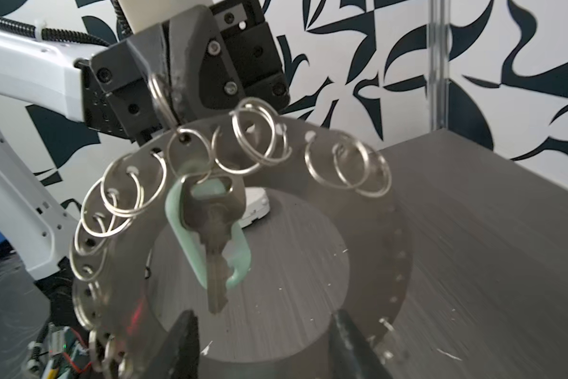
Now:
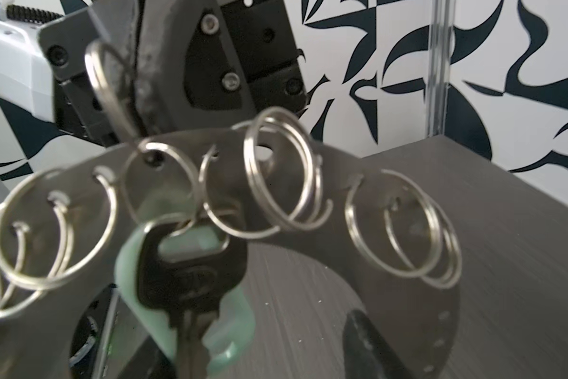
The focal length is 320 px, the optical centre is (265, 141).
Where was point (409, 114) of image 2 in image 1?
[412, 111]
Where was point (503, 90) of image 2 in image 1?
[499, 82]
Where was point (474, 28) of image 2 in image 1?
[469, 25]
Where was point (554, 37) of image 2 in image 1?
[542, 30]
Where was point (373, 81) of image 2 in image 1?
[375, 81]
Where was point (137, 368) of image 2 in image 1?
on the gripper
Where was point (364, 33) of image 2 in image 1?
[364, 35]
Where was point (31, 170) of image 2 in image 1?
[60, 178]
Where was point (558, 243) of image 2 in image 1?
[554, 222]
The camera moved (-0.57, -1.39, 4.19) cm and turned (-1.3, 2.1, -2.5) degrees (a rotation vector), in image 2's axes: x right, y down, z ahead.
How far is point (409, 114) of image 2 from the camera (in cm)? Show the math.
In image 1: (412, 111)
Lens distortion: small
Corrected for the turn = (412, 111) rotated by (1.3, -2.1, 2.5) degrees = (400, 110)
Shift in x = 400 - 409 = -9 px, too small to triangulate
Estimated depth: about 78.9 cm
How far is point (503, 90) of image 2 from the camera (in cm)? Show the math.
In image 1: (499, 82)
Lens distortion: small
Corrected for the turn = (499, 82) rotated by (1.3, -2.1, 2.5) degrees = (485, 86)
Shift in x = 485 - 503 = -18 px
Pixels from centre = 485 - 265 = 220 px
Depth = (focal length * move right - pixels from centre * move ahead) / shift = (320 * (-0.57) - 220 * 4.19) / (-18) = (-182.4 - 921.8) / (-18) = -1104.2 / (-18) = 61.3 cm
